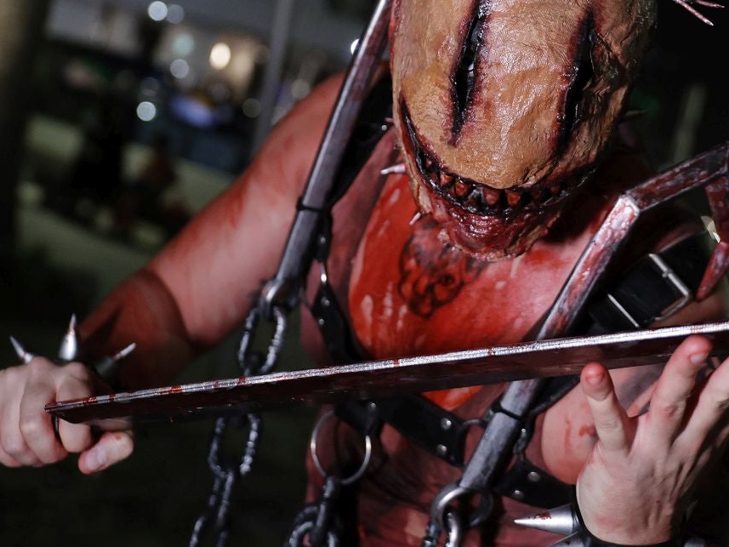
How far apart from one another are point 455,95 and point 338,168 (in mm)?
423

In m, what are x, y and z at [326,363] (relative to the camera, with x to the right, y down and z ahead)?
(-0.06, 0.14, 1.76)

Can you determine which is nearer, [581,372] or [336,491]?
[581,372]

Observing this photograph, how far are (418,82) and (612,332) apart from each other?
378mm

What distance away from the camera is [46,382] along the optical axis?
5.04ft

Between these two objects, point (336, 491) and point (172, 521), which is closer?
point (336, 491)

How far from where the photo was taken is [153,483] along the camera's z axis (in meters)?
5.30

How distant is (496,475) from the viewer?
4.56ft

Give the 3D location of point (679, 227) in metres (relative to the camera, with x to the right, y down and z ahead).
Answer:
(0.43, -0.06, 1.49)

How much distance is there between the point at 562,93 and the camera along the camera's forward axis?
4.14ft

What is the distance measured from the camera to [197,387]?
4.31 ft

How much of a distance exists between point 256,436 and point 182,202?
1179 centimetres

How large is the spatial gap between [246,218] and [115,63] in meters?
18.4

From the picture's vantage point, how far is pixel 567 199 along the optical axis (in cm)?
138

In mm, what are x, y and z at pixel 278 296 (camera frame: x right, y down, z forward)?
(-122, 32, 1643)

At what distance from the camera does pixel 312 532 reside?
1.52 meters

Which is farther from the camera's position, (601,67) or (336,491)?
(336,491)

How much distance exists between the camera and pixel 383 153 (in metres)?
1.75

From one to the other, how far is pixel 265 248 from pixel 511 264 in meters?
0.49

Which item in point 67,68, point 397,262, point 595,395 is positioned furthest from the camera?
point 67,68

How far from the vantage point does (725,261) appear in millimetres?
1384

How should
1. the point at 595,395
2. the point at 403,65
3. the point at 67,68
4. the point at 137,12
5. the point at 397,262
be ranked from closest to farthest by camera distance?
1. the point at 595,395
2. the point at 403,65
3. the point at 397,262
4. the point at 67,68
5. the point at 137,12

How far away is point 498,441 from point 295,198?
0.65 m
